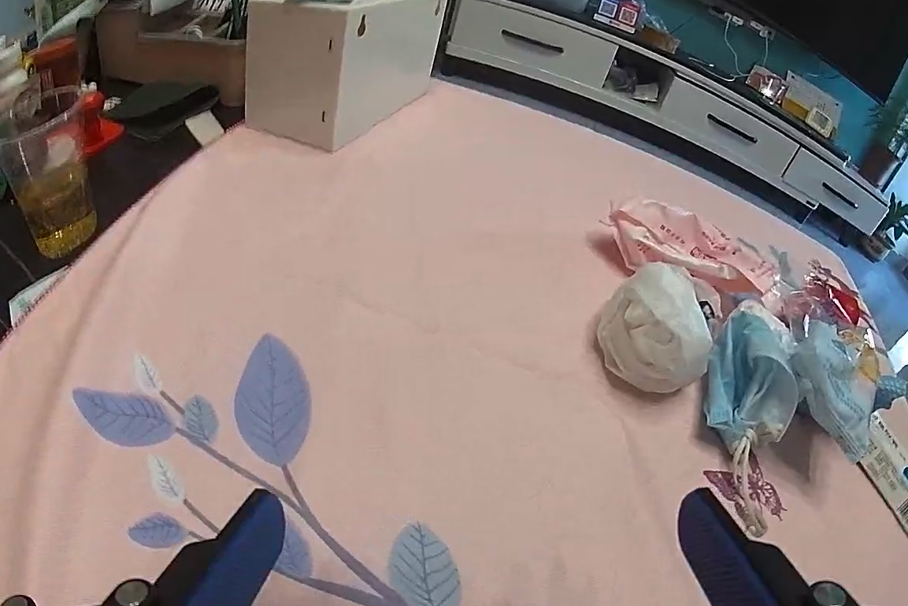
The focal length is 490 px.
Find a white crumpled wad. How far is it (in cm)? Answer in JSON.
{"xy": [651, 328], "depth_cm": 23.0}
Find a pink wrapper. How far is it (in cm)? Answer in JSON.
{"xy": [671, 238], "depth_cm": 32.7}
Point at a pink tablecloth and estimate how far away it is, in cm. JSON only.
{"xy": [419, 262], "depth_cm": 28.4}
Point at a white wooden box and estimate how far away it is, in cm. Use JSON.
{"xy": [340, 63], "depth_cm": 28.6}
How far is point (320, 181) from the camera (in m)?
0.314
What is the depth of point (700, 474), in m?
0.237
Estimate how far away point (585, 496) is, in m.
0.213
